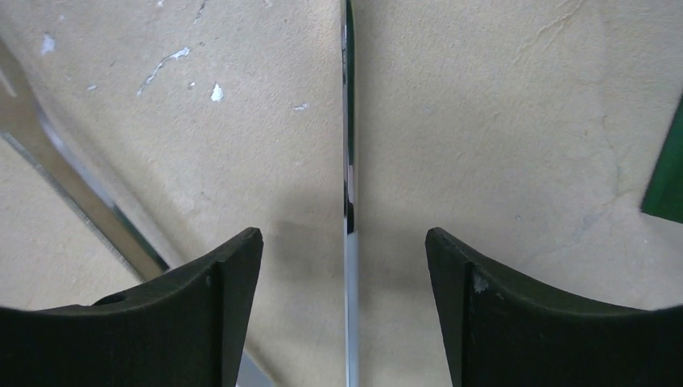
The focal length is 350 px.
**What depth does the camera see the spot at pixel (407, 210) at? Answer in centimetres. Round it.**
17cm

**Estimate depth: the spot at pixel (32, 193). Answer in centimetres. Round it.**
16cm

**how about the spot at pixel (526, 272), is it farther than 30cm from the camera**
no

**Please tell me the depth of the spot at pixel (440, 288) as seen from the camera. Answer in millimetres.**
130mm

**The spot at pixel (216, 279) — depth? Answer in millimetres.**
98mm

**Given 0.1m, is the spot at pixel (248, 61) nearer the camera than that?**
no

